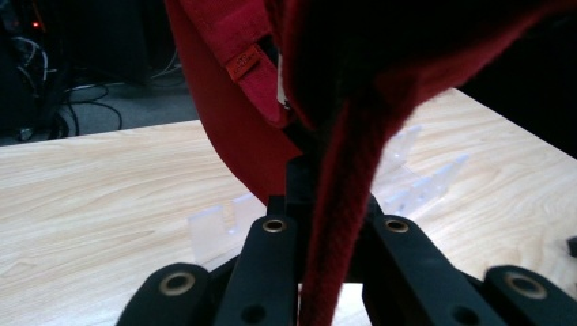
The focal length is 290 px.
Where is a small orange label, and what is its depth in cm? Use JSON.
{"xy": [246, 59], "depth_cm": 13.3}
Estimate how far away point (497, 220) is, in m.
0.348
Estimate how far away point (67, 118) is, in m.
1.377
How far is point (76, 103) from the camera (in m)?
1.478
